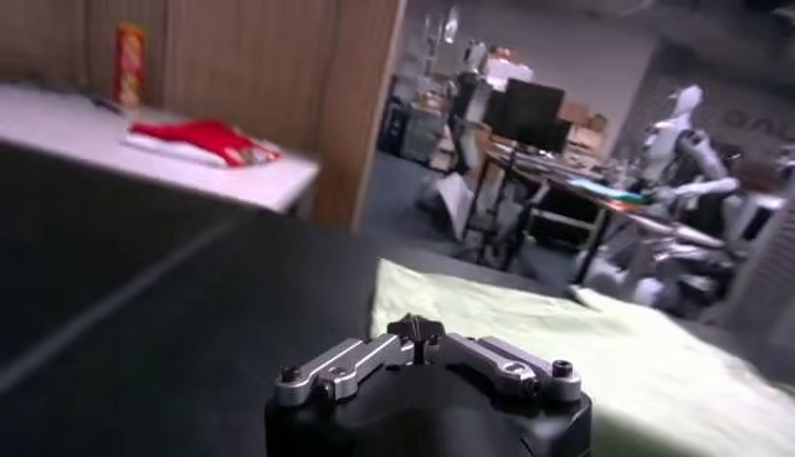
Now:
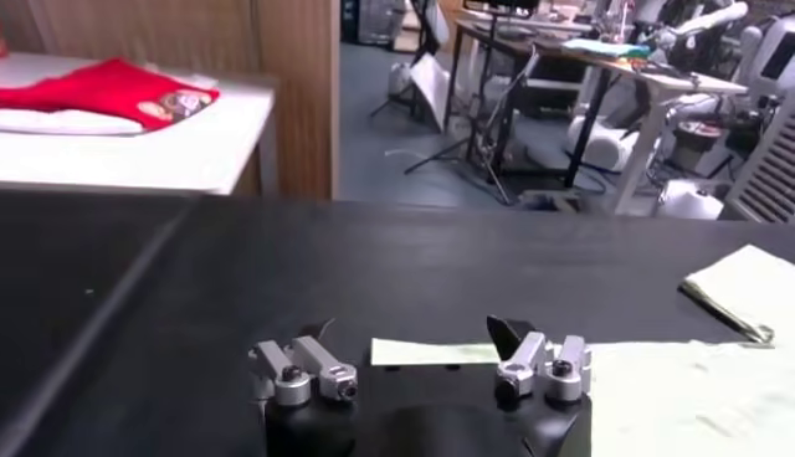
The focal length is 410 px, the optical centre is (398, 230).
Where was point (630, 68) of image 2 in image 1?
[622, 210]
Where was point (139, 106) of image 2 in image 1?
[226, 148]
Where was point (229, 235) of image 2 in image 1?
[272, 230]
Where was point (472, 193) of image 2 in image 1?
hidden
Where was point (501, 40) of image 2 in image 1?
[518, 170]
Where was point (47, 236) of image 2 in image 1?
[161, 205]
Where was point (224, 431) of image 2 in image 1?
[252, 308]
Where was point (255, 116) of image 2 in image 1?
[303, 176]
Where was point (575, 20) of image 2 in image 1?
[592, 169]
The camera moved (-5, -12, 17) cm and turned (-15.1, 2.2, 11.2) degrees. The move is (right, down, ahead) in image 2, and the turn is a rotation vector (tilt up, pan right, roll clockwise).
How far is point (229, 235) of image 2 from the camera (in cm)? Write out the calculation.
In image 1: (272, 230)
Lens distortion: small
With the camera's turn undone = (272, 230) rotated by (15.1, -2.2, -11.2) degrees = (243, 147)
Parallax in y = 147 - 235 = -88 px
Pixels from centre = 147 - 230 = -83 px
Depth = (focal length * move down - pixels from centre * move ahead) / parallax = (410 * (-12) - (-83) * 17) / (-88) = (-4920 - (-1411)) / (-88) = -3509 / (-88) = 39.9 cm
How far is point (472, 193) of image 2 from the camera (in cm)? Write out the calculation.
In image 1: hidden, so can't triangulate
Depth by eye ≈ 227.1 cm
